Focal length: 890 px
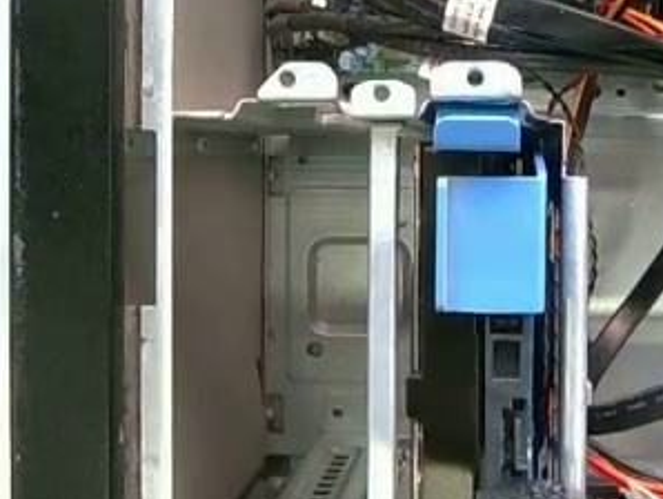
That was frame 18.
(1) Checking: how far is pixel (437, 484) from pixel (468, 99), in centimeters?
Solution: 7.6 centimetres
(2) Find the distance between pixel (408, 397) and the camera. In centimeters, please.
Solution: 17.8 centimetres
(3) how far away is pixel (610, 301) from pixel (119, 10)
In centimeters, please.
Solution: 21.7 centimetres
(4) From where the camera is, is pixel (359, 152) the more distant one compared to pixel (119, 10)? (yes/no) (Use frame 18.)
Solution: Yes
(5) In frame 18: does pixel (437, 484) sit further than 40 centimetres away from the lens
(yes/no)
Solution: No
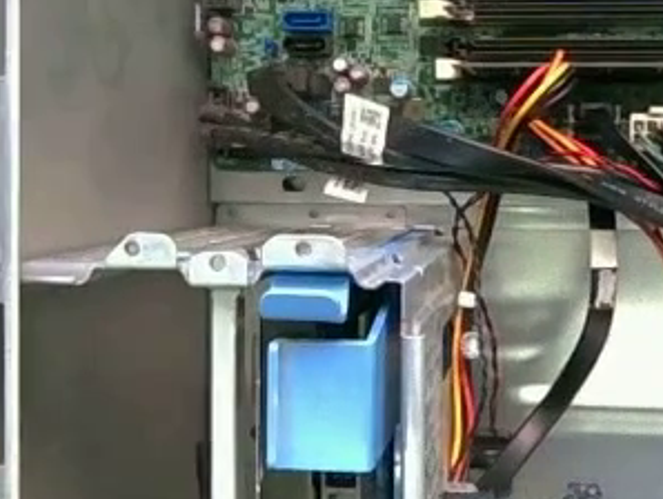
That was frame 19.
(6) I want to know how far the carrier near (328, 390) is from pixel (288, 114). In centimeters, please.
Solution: 10.7 centimetres
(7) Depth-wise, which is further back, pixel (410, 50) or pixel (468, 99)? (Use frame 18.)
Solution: Pixel (410, 50)
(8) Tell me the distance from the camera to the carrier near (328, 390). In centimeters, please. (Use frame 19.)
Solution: 18.2 centimetres
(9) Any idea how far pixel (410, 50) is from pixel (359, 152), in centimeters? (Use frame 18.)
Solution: 7.6 centimetres
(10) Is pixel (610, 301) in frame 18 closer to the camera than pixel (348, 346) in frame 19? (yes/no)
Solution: No
